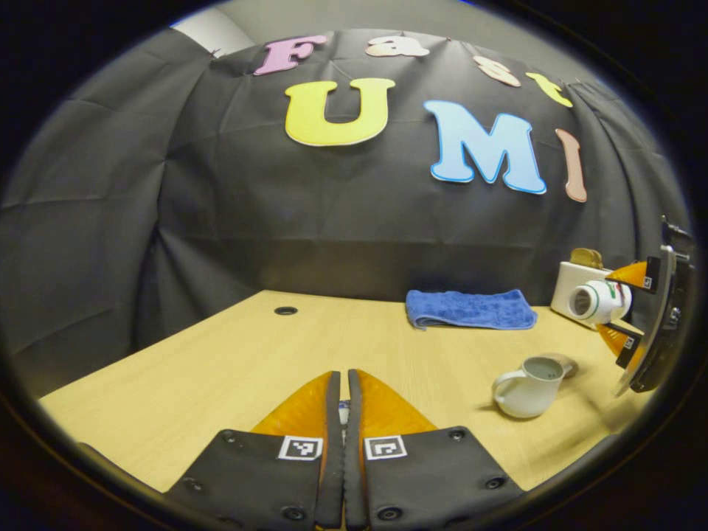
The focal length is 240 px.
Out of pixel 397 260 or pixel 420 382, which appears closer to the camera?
pixel 420 382

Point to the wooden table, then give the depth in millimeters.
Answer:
(220, 369), 275 millimeters

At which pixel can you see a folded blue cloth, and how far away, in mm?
(471,307), 530 mm

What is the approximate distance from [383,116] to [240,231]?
1.881ft

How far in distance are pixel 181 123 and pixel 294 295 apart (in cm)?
86.5

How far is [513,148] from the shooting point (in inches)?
20.07

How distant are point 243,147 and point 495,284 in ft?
2.898

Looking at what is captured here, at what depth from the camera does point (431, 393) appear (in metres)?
0.261

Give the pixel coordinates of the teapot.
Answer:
(527, 387)

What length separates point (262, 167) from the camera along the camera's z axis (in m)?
0.581

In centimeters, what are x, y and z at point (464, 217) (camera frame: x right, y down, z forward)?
(30.3, -14.7, 57.6)

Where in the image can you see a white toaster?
[571,285]

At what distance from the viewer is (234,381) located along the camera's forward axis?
25.3cm

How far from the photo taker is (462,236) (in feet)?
1.918

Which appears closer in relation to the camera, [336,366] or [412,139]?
[336,366]

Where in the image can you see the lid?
[344,412]

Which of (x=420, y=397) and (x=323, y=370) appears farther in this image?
(x=323, y=370)

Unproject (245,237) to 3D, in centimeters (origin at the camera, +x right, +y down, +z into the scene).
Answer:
(-31.7, -9.3, 62.8)

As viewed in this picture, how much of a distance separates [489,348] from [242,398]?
431 mm

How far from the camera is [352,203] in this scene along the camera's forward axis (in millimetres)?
606

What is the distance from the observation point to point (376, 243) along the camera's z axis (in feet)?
2.031

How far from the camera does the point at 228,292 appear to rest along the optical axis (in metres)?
0.682
